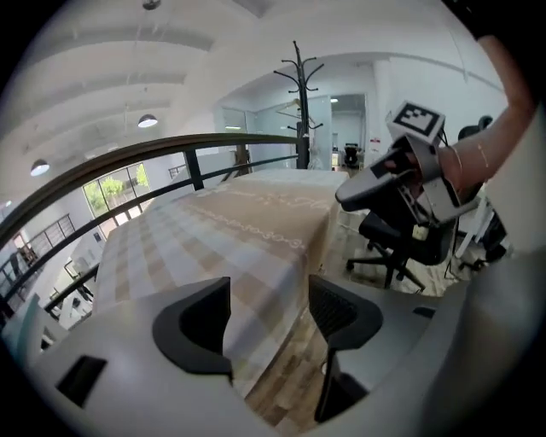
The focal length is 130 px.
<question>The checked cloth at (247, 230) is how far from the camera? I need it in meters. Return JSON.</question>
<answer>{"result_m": 0.232}</answer>
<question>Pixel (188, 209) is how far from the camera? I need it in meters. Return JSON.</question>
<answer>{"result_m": 0.364}</answer>
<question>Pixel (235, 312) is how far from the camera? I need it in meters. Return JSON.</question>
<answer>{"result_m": 0.106}</answer>
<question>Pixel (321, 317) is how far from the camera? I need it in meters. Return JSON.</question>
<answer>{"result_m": 0.071}</answer>
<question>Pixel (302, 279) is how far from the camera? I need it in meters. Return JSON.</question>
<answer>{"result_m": 0.186}</answer>
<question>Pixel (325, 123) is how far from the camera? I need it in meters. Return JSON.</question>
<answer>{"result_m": 2.780}</answer>
